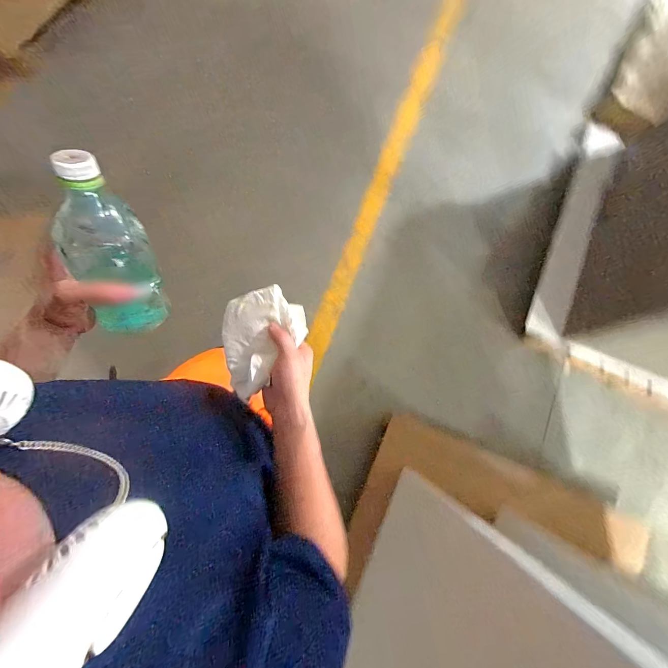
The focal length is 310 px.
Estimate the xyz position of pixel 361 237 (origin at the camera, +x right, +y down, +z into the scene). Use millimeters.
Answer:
(133, -463, 1497)

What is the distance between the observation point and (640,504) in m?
1.398

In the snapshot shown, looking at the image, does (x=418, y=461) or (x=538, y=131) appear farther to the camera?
(x=538, y=131)

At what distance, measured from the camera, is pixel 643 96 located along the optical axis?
160.0 centimetres

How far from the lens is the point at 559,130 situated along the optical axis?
1671 millimetres

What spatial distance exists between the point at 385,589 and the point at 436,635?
20.0 centimetres

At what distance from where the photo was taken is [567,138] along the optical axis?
166.0 centimetres

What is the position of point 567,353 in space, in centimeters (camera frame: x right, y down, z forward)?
(100.0, 8.2, 133.6)

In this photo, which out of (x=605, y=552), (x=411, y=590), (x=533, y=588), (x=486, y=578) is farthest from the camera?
(x=605, y=552)

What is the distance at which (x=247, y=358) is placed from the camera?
1.352ft

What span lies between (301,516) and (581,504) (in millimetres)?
1481

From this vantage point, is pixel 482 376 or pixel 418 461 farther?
pixel 482 376

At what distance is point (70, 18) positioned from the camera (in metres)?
1.346

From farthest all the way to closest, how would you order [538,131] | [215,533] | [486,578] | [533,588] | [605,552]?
[538,131], [605,552], [486,578], [533,588], [215,533]

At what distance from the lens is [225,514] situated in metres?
0.349

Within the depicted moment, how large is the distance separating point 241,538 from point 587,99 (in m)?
2.499

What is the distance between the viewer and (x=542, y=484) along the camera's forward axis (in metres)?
1.210

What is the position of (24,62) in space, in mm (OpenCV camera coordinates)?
(-1298, -1136, 1305)

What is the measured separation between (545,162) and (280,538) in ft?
7.228

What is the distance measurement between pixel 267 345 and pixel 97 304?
0.190 metres

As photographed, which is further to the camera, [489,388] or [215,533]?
[489,388]

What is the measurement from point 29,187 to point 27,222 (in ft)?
0.521

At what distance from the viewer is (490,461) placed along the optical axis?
126.9 cm
